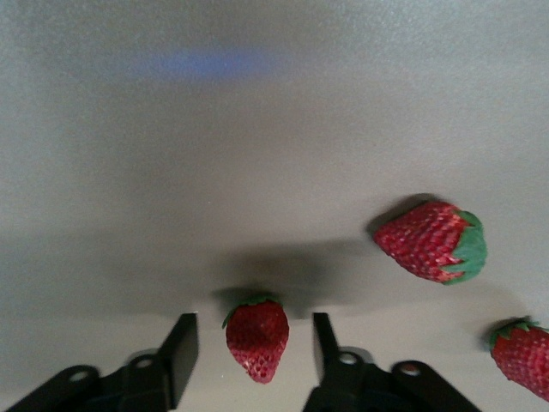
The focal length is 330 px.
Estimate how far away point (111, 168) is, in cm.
12.7
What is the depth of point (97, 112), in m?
0.115
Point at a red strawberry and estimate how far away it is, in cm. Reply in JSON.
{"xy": [435, 240], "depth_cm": 12.0}
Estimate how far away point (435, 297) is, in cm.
16.6
